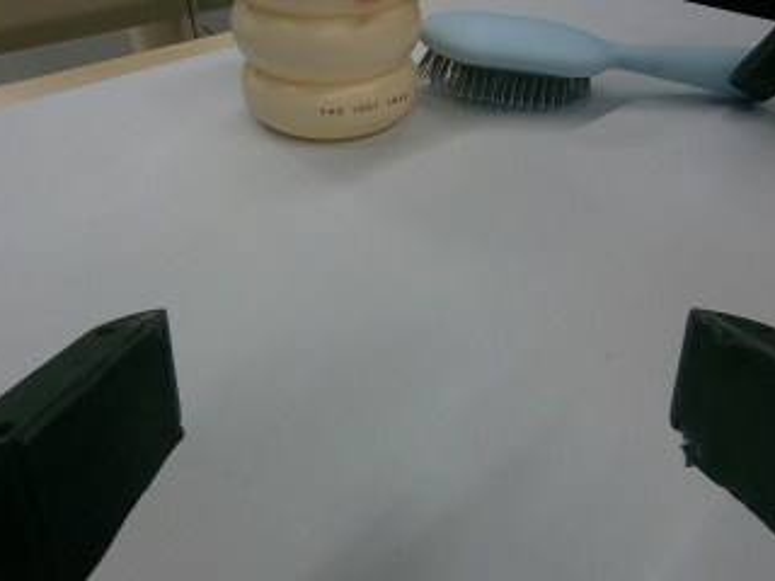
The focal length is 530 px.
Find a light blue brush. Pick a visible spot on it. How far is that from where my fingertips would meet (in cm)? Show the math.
Where the fingertips would meet: pixel (427, 325), depth ≈ 11.4 cm
Light blue brush: pixel (512, 61), depth ≈ 30.9 cm
Forward = object depth − fingertip depth = 30.9 − 11.4 = 19.5 cm
Right of the fingertips ≈ 6.7 cm
Down from the fingertips ≈ -14.3 cm
Distance = √(forward² + right² + down²) = √(19.5² + 6.7² + (-14.3)²) = 25.1 cm
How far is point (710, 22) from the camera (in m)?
0.450
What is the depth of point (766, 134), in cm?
31.2
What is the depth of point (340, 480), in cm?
15.4
